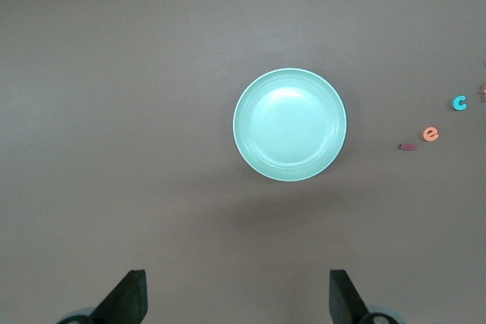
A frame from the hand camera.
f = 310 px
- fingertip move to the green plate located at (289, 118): 0.065 metres right, 0.102 metres up, 0.403 metres forward.
